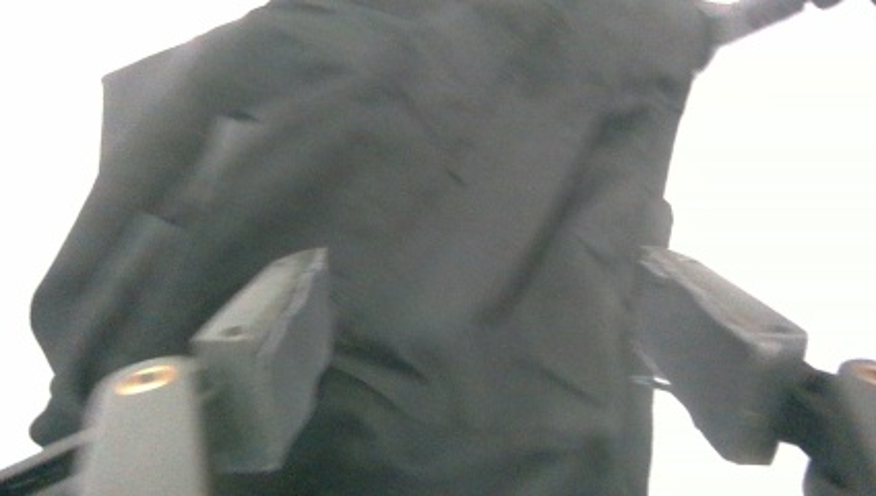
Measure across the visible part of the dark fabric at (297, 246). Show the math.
Actual size ≈ 20.2 cm
Endpoints: (63, 246), (637, 246)
Size in pixels = 637 - 63 = 574 px
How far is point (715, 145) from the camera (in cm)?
22.0
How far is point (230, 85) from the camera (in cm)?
17.5
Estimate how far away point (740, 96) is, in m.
0.243
